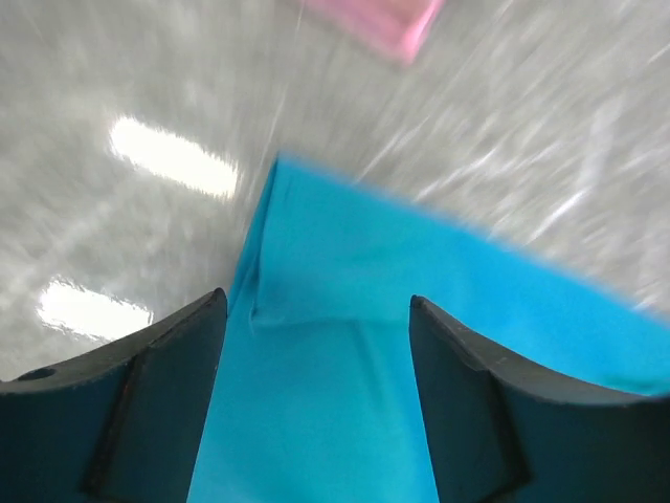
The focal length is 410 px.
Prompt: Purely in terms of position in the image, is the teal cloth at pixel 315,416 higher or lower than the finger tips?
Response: lower

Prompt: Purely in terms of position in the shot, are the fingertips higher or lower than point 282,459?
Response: higher

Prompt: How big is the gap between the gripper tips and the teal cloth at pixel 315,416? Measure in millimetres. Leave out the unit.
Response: 192

